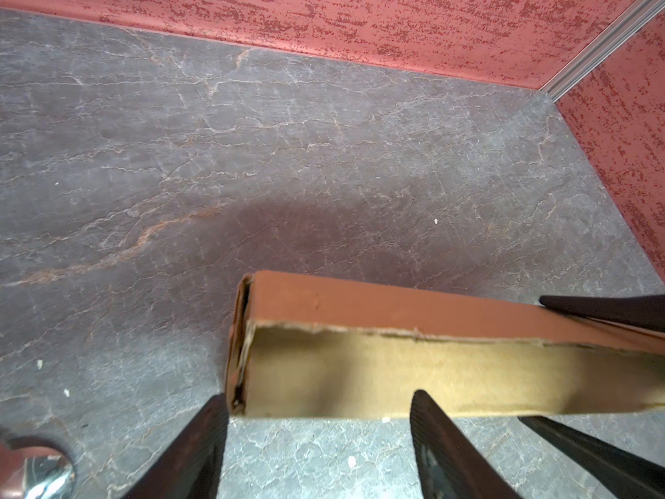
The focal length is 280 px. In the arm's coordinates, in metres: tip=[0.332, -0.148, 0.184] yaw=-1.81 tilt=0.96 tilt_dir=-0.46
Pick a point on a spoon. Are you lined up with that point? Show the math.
Spoon: at (31, 470)
Spot straight below the gripper: (303, 404)
Gap right in the image: about -0.148 m
Gap up in the image: about -0.039 m
Image right, in the arm's axes = (cos(yaw), sin(yaw)) = (cos(-1.81), sin(-1.81)) = (-0.237, -0.972)
Image up, in the arm's axes = (-sin(yaw), cos(yaw)) = (0.972, -0.237)
Move = gap right * image right + gap up * image up = -0.148 * (-0.237, -0.972) + (-0.039) * (0.972, -0.237) = (-0.003, 0.153) m
Target = tip + move = (0.332, -0.148) + (-0.003, 0.153) = (0.329, 0.005) m
Distance to move = sqrt((-0.003)^2 + 0.153^2) = 0.153 m
Lined up (within 0.02 m)? 0.153 >= 0.02, so no
